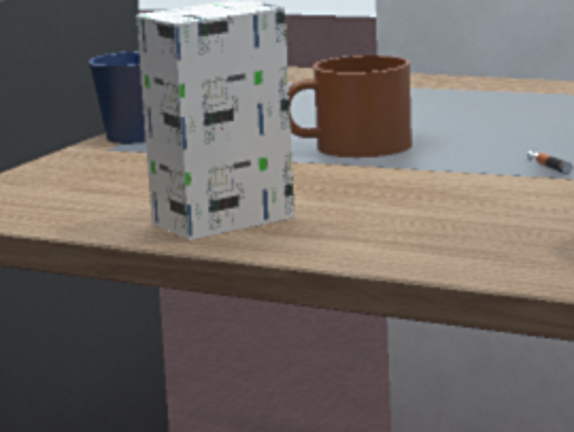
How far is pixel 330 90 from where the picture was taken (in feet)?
5.008

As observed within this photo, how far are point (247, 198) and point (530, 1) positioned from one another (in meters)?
0.925

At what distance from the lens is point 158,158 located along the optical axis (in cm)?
131.9

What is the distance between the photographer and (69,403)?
202.7cm

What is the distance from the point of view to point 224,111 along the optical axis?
1292mm

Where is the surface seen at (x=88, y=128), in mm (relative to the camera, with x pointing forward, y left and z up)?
(2010, 241, 106)

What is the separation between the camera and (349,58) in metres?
1.593

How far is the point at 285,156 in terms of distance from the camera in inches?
52.43

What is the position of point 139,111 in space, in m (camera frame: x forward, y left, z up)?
(1.620, 0.145, 0.102)

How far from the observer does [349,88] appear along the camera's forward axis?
1516 mm

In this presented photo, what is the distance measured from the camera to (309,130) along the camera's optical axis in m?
1.549

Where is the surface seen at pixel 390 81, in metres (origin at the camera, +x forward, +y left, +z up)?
(1.520, -0.094, 0.122)

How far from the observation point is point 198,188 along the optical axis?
1294mm
